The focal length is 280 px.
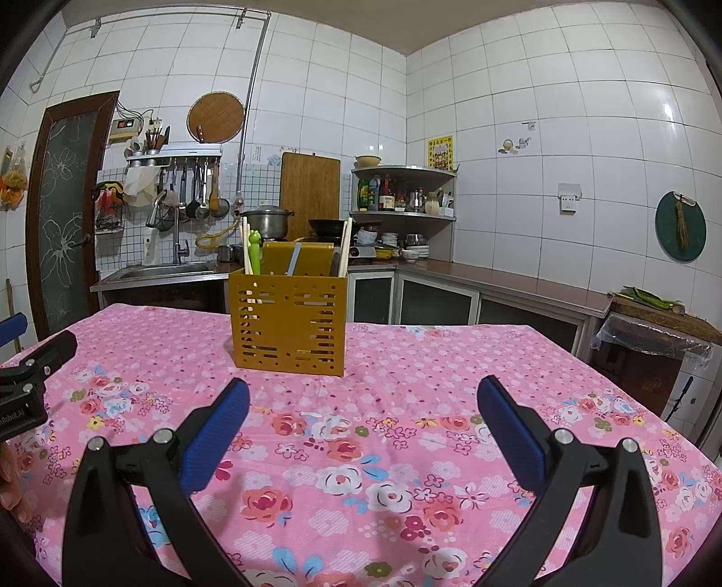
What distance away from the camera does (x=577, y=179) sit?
1077mm

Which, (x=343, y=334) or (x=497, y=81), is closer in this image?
(x=343, y=334)

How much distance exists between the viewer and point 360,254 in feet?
4.878

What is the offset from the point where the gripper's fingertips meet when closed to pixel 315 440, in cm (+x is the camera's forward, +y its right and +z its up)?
(10.2, -4.4, -9.8)

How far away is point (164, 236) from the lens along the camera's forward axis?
1.279m

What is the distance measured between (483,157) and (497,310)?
1.127 metres

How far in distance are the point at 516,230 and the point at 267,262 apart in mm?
1562

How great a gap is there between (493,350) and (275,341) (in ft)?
1.197

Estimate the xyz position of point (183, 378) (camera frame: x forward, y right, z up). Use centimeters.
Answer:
(29.5, -23.1, -10.6)

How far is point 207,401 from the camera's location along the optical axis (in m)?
0.262

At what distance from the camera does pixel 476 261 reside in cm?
174.5

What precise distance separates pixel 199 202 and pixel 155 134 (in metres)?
0.534

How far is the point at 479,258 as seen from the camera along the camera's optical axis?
1723mm

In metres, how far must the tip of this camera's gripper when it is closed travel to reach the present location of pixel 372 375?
0.237

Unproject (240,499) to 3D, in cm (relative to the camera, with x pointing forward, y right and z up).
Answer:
(15.1, -9.0, -15.0)

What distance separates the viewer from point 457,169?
1757 millimetres

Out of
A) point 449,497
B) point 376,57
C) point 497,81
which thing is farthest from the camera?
point 376,57

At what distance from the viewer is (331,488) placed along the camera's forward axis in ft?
0.580

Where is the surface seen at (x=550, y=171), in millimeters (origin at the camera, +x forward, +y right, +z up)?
(1208, 1081, 720)

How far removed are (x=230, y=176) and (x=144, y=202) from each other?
1.828ft

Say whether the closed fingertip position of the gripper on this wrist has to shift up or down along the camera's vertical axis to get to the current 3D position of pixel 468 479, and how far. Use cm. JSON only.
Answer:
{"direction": "down", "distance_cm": 11.6}

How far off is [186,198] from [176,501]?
1693 millimetres

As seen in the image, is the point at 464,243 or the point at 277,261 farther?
the point at 464,243

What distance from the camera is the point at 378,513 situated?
0.154 m

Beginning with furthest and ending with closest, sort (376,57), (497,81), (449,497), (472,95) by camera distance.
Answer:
(376,57)
(472,95)
(497,81)
(449,497)

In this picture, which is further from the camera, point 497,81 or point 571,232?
point 497,81

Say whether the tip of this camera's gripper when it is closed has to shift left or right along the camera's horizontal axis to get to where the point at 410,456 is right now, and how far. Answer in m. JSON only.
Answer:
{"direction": "right", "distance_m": 0.042}
